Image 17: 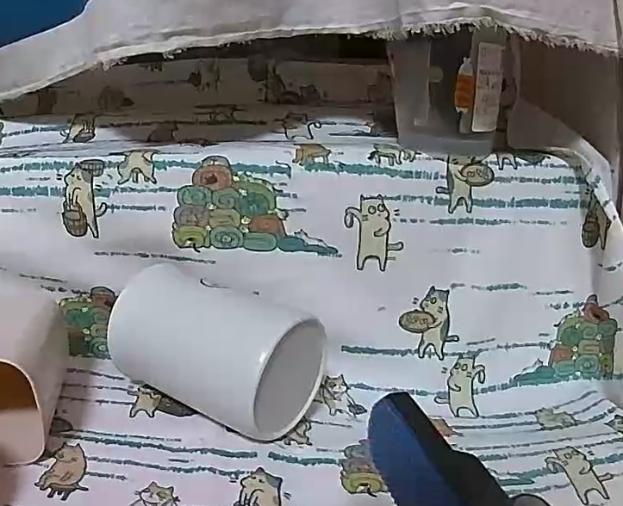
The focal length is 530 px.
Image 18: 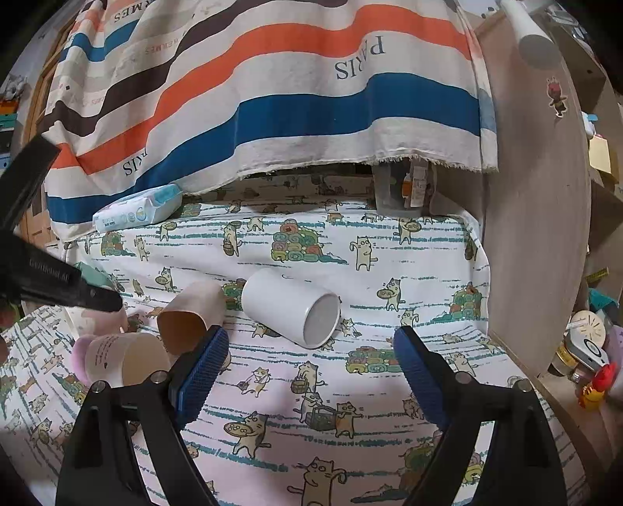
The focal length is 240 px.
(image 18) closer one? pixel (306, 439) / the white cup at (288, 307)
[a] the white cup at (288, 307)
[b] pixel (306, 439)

[b] pixel (306, 439)

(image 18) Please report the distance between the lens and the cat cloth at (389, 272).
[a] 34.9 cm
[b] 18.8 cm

[a] 34.9 cm

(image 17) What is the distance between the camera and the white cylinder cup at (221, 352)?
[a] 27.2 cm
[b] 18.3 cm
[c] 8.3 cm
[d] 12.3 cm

[a] 27.2 cm

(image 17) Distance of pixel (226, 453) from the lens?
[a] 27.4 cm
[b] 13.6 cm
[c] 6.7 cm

[a] 27.4 cm

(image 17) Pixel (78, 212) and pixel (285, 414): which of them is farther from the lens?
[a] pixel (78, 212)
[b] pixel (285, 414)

[a] pixel (78, 212)

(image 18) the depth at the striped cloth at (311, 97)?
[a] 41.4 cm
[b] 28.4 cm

[b] 28.4 cm

